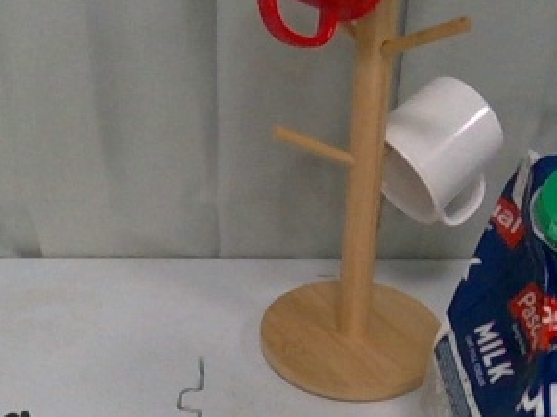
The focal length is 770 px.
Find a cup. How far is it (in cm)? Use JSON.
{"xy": [444, 133], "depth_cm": 44.8}
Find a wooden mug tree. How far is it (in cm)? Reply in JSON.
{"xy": [350, 339], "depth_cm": 50.9}
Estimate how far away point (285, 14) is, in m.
0.436
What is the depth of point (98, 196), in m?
0.569
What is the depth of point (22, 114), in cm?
51.8
